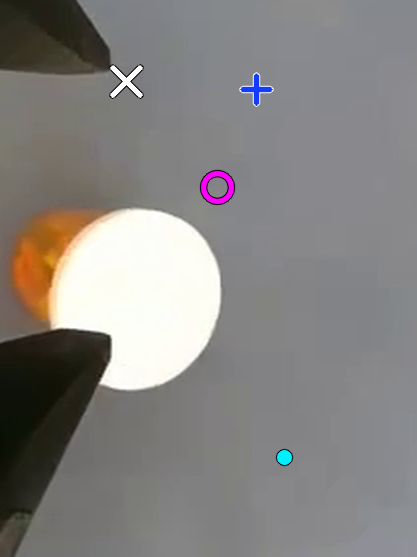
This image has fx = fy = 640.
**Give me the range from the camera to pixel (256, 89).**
9.7 in

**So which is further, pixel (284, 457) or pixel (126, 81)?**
Pixel (284, 457)

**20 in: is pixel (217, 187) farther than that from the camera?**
No

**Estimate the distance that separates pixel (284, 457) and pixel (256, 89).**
5.9 in

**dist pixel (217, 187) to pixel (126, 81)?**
2.1 in

